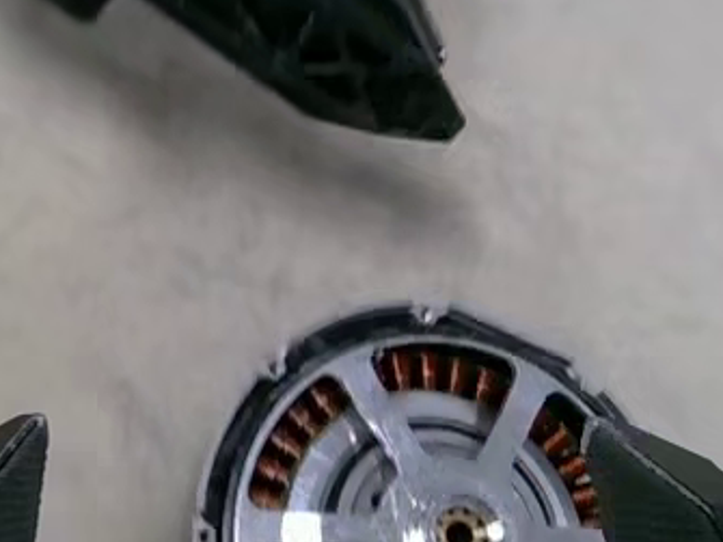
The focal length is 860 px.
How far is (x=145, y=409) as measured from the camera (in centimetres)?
17.1

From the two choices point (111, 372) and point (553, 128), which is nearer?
point (111, 372)

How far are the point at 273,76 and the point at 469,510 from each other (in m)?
0.11

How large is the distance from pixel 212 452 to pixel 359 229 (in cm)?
7.1

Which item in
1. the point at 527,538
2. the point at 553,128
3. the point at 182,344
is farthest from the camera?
the point at 553,128

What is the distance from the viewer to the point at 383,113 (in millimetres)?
203

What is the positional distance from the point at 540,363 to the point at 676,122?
115 mm

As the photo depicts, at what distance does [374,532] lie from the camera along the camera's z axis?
0.15 metres

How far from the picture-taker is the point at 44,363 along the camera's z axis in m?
0.17

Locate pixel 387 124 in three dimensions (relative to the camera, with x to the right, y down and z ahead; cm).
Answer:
(0.5, -3.4, 20.5)

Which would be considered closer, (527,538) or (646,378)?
(527,538)

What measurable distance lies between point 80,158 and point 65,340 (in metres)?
0.05

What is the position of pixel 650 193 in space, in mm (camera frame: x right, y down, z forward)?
(76, -20, 242)

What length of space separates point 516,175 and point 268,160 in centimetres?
6.6

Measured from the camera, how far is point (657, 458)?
0.10m

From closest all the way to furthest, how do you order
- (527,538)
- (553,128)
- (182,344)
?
1. (527,538)
2. (182,344)
3. (553,128)

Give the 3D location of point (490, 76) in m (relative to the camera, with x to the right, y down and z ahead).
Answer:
(0.034, -0.053, 0.245)

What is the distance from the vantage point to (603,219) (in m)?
0.23

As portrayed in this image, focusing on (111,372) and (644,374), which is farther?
(644,374)

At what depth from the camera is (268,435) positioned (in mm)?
157

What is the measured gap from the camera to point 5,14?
20.6cm

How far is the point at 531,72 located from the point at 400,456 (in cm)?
13.5

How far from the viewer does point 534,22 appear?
10.30 inches
